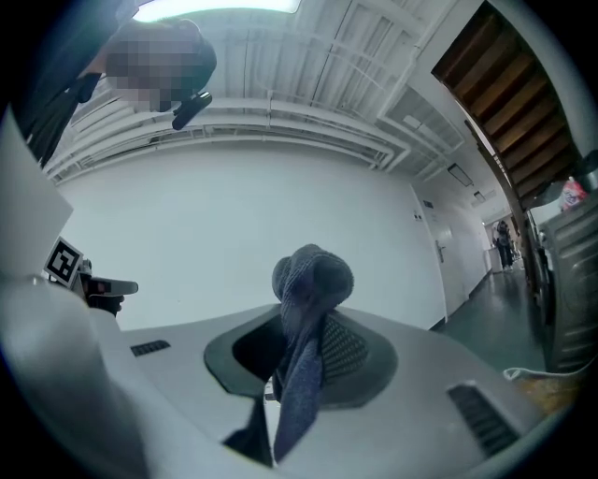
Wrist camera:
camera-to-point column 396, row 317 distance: 105.1 cm
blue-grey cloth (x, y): column 313, row 280
